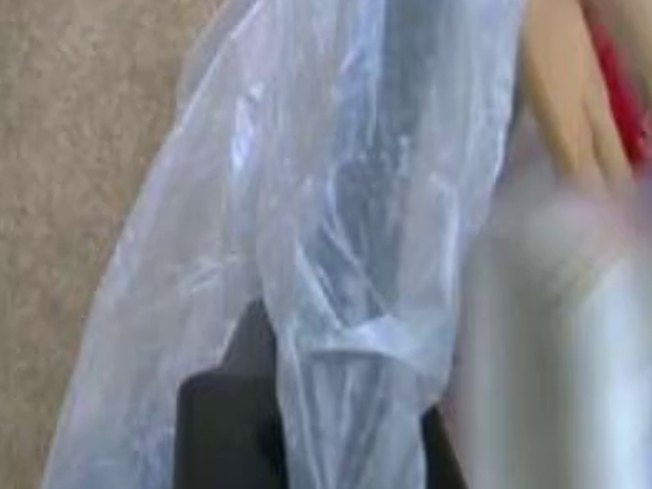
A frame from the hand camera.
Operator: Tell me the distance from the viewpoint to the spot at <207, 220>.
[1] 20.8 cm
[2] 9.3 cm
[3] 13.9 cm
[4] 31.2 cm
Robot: [3]
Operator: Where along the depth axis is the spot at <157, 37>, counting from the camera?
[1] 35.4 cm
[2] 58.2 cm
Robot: [2]
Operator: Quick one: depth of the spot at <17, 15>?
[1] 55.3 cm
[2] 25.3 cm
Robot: [1]
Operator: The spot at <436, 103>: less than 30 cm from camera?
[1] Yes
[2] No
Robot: [1]
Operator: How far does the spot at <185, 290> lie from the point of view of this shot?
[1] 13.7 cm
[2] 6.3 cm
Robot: [1]
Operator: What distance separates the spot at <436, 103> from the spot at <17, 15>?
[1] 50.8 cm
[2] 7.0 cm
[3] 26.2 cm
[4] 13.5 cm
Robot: [1]
